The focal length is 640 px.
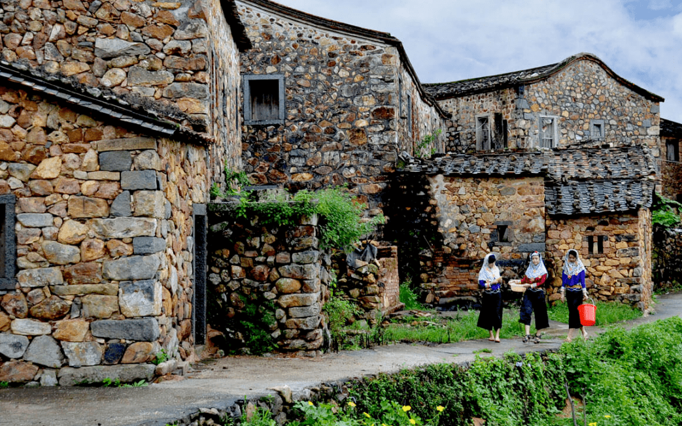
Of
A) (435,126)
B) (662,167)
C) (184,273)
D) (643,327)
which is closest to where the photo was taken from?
(184,273)

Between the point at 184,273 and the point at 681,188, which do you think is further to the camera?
the point at 681,188

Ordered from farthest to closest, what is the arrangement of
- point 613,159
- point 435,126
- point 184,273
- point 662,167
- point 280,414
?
point 662,167 → point 435,126 → point 613,159 → point 184,273 → point 280,414

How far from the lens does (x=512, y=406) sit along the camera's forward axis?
825 cm

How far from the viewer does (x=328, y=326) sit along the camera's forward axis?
968cm

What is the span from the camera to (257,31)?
14.8 meters

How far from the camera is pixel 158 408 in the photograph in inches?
212

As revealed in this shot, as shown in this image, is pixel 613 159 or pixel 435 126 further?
pixel 435 126

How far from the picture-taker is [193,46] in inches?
328

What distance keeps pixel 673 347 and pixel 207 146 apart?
8.08m

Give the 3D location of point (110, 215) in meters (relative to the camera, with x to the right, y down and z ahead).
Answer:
(-2.39, 0.03, 6.68)

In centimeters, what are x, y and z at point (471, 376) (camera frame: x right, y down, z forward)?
(166, 208, 820)

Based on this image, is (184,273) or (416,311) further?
(416,311)

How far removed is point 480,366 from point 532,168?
282 inches

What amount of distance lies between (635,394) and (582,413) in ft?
3.36

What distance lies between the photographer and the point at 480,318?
35.4ft

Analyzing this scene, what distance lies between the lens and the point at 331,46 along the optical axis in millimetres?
14779

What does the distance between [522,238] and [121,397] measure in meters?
10.6

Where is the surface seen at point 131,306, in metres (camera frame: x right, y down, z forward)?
(-2.16, 0.96, 6.62)

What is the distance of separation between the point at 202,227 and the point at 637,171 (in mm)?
11353

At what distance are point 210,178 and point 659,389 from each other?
24.8ft

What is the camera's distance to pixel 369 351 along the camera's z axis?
920 cm

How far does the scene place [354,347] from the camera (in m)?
9.46
